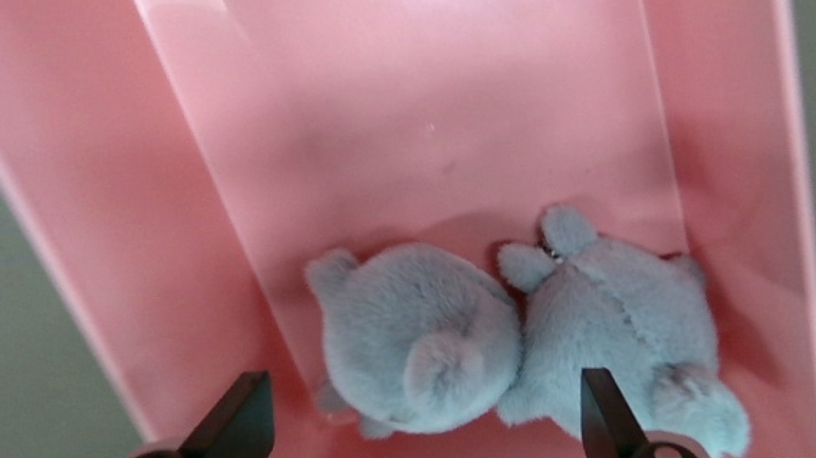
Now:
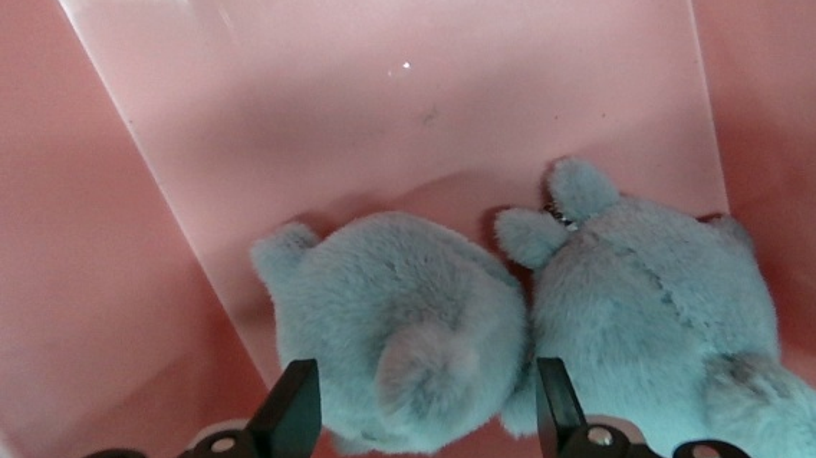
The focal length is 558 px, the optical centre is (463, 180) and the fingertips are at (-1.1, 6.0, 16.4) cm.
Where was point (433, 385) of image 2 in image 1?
[449, 376]
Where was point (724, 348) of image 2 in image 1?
[669, 358]
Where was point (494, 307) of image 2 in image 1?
[496, 321]
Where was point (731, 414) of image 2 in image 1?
[668, 407]
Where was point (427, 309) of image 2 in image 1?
[444, 320]
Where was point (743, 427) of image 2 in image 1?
[675, 416]
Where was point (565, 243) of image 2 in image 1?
[552, 273]
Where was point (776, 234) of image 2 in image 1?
[719, 272]
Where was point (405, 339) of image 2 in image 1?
[428, 342]
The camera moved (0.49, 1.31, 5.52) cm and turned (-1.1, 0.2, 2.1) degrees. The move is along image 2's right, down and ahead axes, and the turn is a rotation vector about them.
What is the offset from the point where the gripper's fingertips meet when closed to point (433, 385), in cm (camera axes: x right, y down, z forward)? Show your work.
Same point in image 1: (449, 376)
Lens distortion: small
Without the rotation = (449, 376) rotated by (1.1, -0.2, -2.1) degrees = (454, 364)
Parallax in x = 454 - 433 = 21 px
Pixels from centre = 454 - 463 = -9 px
Depth = (focal length * move right - pixels from centre * move ahead) / parallax = (558 * 0.49 - (-9) * 5.52) / 21 = (273.42 - (-49.68)) / 21 = 323.1 / 21 = 15.4 cm
Right of the camera = (x - centre x) * depth / focal length = (433 - 463) * 15.4 / 558 = -0.8 cm
Down from the camera = (y - centre y) * depth / focal length = (385 - 180) * 15.4 / 558 = 5.7 cm
Offset = (right, down, depth) - fingertips = (-0.8, 5.7, 15.4) - (-1.1, 6.0, 16.4) = (0.3, -0.3, -1.0) cm
Between the fingers? yes
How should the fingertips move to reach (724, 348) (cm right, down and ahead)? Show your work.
Same point in image 1: (669, 358)
Lens distortion: small
Without the rotation = (669, 358) rotated by (1.1, -0.2, -2.1) degrees = (672, 338)
Parallax in x = 672 - 724 = -52 px
Pixels from centre = 672 - 463 = 209 px
Depth = (focal length * move right - pixels from centre * move ahead) / parallax = (558 * 0.49 - 209 * 5.52) / (-52) = (273.42 - 1153.68) / (-52) = -880.26 / (-52) = 16.9 cm
Right of the camera = (x - centre x) * depth / focal length = (724 - 463) * 16.9 / 558 = 7.9 cm
Down from the camera = (y - centre y) * depth / focal length = (348 - 180) * 16.9 / 558 = 5.1 cm
Offset = (right, down, depth) - fingertips = (7.9, 5.1, 16.9) - (-1.1, 6.0, 16.4) = (9.0, -0.9, 0.5) cm
Between the fingers? no
